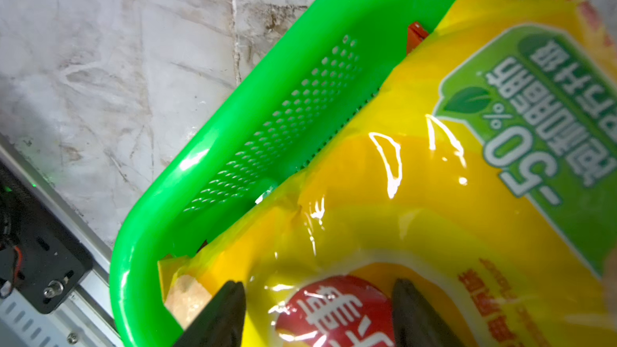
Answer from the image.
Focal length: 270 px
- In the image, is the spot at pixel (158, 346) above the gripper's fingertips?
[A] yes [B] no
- [B]
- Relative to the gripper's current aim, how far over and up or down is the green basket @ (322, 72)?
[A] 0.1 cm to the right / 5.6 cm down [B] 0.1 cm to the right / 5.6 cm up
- [B]
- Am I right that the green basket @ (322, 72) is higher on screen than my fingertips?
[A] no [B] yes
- [B]
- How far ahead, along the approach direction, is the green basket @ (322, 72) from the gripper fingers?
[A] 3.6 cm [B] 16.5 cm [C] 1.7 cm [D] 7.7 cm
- [D]
